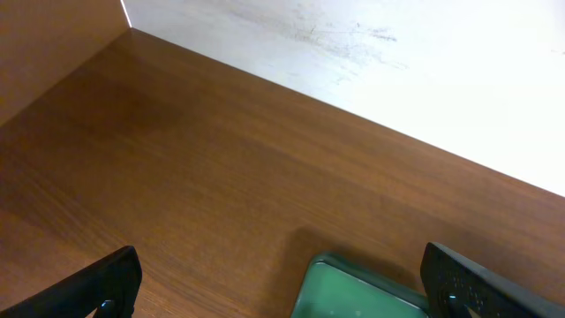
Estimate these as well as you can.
**How far is it from the surface at (39, 79) over to the surface at (97, 21)? A rough figure will do.**
A straight line from the surface at (39, 79) to the surface at (97, 21) would be 16 cm long.

**How much distance separates the camera from the surface at (352, 280)? A rough figure will do.**
The surface at (352, 280) has a depth from the camera of 40 cm.

**is the surface at (39, 79) behind the surface at (157, 246) depth-wise**
Yes

**Need depth of the surface at (265, 226) from the camera. A rough figure will do.**
Relative to the camera, the surface at (265, 226) sits at a depth of 43 cm.

**What's the depth of the surface at (236, 45) in this frame? A rough figure will do.**
Looking through the camera, the surface at (236, 45) is about 58 cm away.

**quick check: the surface at (448, 63) or the surface at (97, 21) closer to cam?**
Depth-wise, of the surface at (448, 63) and the surface at (97, 21), the nearer is the surface at (448, 63).

**How long would a straight line from the surface at (236, 45) to the surface at (157, 246) be? A rough figure will do.**
The real-world distance between the surface at (236, 45) and the surface at (157, 246) is approximately 40 cm.

